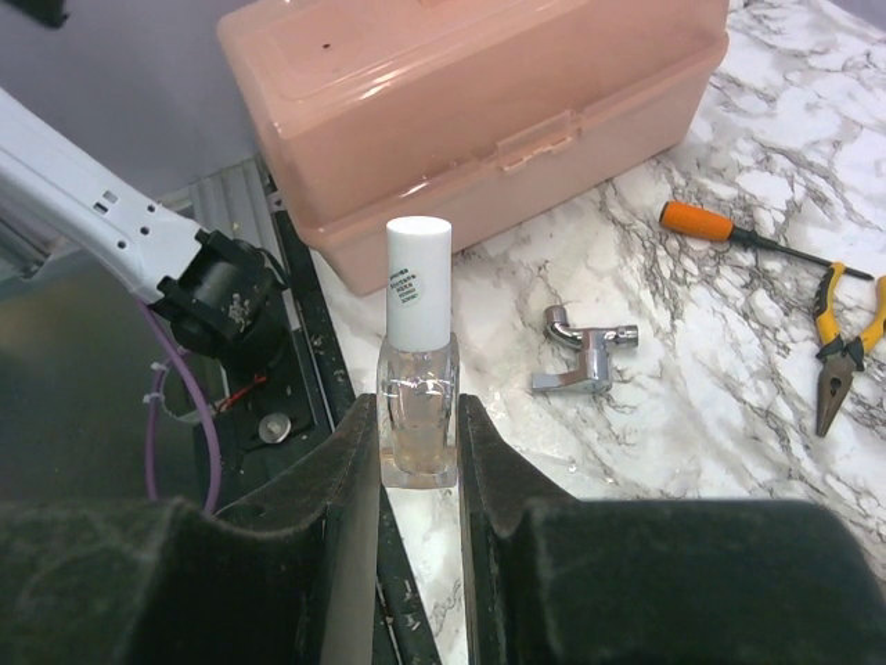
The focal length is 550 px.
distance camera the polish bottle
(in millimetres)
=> Approx. 132 mm
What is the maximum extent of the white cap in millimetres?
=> Approx. 32 mm
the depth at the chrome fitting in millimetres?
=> Approx. 454 mm
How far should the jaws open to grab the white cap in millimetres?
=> Approx. 15 mm
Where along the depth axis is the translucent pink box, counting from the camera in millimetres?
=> Approx. 418 mm
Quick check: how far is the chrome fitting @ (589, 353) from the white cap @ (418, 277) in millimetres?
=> Approx. 353 mm
